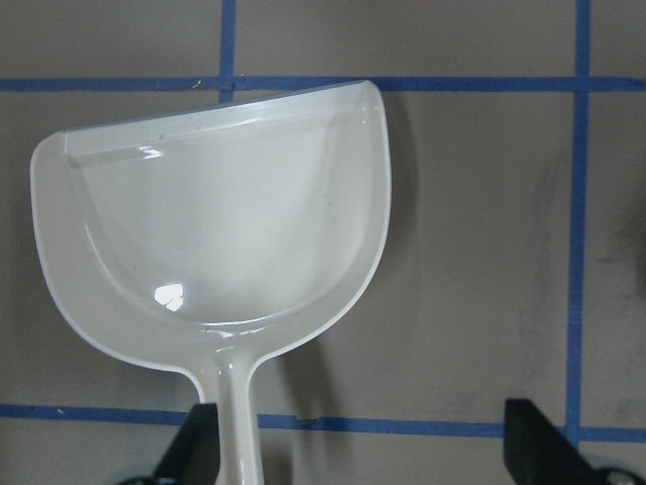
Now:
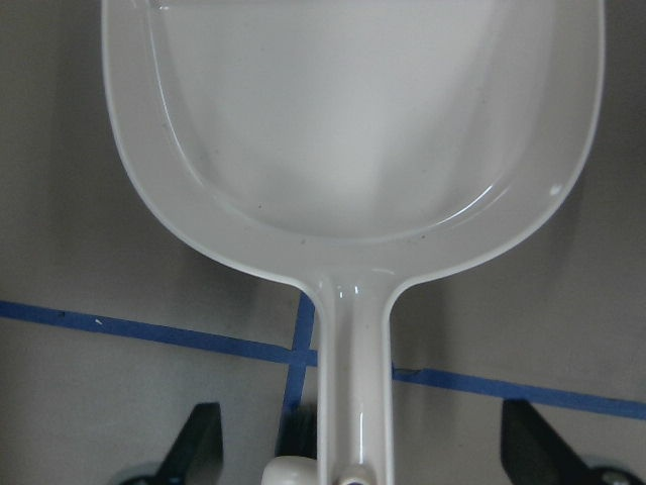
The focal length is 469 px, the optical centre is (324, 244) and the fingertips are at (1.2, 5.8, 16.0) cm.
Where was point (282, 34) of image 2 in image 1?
[175, 172]
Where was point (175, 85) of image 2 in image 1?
[97, 221]
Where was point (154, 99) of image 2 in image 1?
[81, 235]
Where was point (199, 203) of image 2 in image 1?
[118, 313]
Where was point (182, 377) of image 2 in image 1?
[130, 448]
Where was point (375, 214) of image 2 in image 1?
[263, 298]
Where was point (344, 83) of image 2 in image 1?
[225, 202]
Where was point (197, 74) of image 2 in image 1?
[112, 210]
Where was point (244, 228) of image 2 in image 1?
[157, 325]
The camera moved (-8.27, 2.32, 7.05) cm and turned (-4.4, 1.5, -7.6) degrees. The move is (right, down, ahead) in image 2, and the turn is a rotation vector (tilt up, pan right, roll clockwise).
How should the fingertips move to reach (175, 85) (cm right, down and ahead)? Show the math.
Match in image 1: (97, 221)
Lens distortion: small
With the camera's turn undone = (97, 221) rotated by (4.4, -1.5, 7.6) degrees = (87, 153)
Parallax in x = 87 - 175 = -88 px
Pixels from centre = 87 - 324 = -237 px
Depth = (focal length × move right - pixels from centre × move ahead) / parallax = (469 × (-8.27) - (-237) × 7.05) / (-88) = (-3878.63 - (-1670.85)) / (-88) = -2207.78 / (-88) = 25.1 cm
Right of the camera = (x - centre x) × depth / focal length = (175 - 324) × 25.1 / 469 = -8.0 cm
Down from the camera = (y - centre y) × depth / focal length = (85 - 244) × 25.1 / 469 = -8.5 cm
From the fingertips = (right, down, depth) - fingertips = (-8.0, -8.5, 25.1) - (1.2, 5.8, 16.0) = (-9.2, -14.3, 9.1) cm
Is that point where the fingertips would close? no
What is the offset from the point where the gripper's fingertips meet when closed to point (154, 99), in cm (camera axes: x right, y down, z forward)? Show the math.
Match in image 1: (81, 235)
Lens distortion: small
With the camera's turn undone = (81, 235) rotated by (4.4, -1.5, 7.6) degrees = (69, 165)
Parallax in x = 69 - 154 = -85 px
Pixels from centre = 69 - 324 = -255 px
Depth = (focal length × move right - pixels from centre × move ahead) / parallax = (469 × (-8.27) - (-255) × 7.05) / (-85) = (-3878.63 - (-1797.75)) / (-85) = -2080.88 / (-85) = 24.5 cm
Right of the camera = (x - centre x) × depth / focal length = (154 - 324) × 24.5 / 469 = -8.9 cm
Down from the camera = (y - centre y) × depth / focal length = (99 - 244) × 24.5 / 469 = -7.6 cm
From the fingertips = (right, down, depth) - fingertips = (-8.9, -7.6, 24.5) - (1.2, 5.8, 16.0) = (-10.1, -13.4, 8.5) cm
Is that point where the fingertips would close? no
